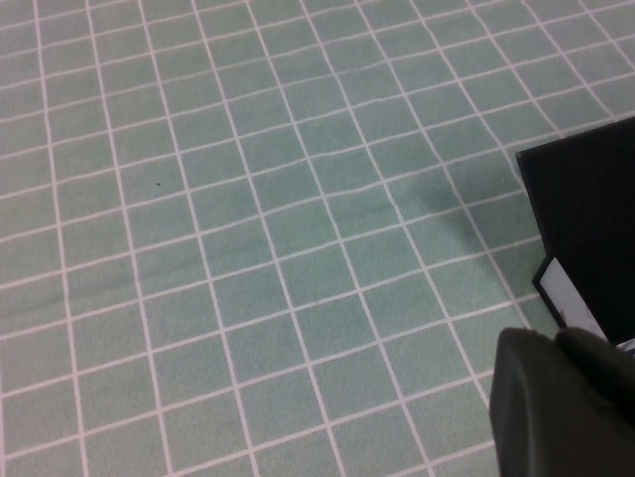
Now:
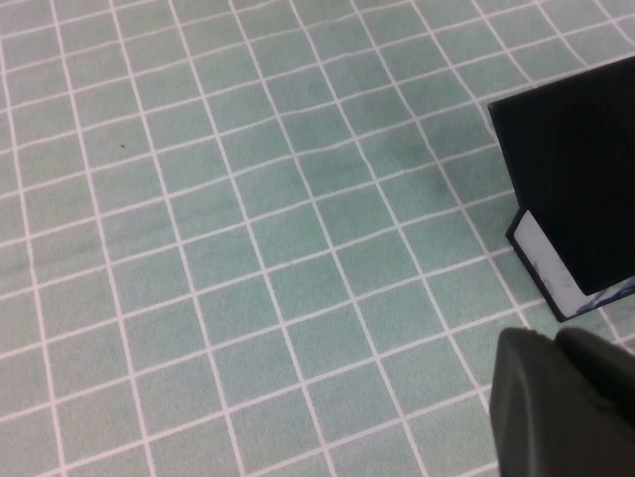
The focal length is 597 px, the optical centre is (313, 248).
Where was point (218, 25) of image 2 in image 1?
[252, 70]
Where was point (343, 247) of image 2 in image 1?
[370, 289]
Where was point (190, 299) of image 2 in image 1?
[219, 336]
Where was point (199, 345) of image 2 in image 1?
[226, 382]
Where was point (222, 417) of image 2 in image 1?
[247, 456]
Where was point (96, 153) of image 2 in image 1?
[133, 190]
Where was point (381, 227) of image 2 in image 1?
[407, 269]
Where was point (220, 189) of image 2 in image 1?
[251, 228]
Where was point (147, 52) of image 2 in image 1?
[184, 94]
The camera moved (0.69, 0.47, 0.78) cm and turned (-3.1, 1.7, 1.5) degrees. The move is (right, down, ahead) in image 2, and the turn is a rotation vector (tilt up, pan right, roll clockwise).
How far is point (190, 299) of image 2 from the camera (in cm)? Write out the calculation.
Match in image 1: (219, 336)
Lens distortion: small
With the camera's turn undone = (219, 336) rotated by (3.1, -1.7, -1.5) degrees = (203, 306)
Shift in x = 203 - 190 = 13 px
Pixels from centre = 203 - 313 = -110 px
Depth = (focal length * move right - pixels from centre * move ahead) / shift = (597 * 0.69 - (-110) * 0.78) / 13 = (411.93 - (-85.8)) / 13 = 497.73 / 13 = 38.3 cm
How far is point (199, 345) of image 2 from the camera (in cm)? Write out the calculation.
Match in image 1: (226, 382)
Lens distortion: small
With the camera's turn undone = (226, 382) rotated by (3.1, -1.7, -1.5) degrees = (212, 351)
Shift in x = 212 - 199 = 13 px
Pixels from centre = 212 - 313 = -101 px
Depth = (focal length * move right - pixels from centre * move ahead) / shift = (597 * 0.69 - (-101) * 0.78) / 13 = (411.93 - (-78.78)) / 13 = 490.71 / 13 = 37.7 cm
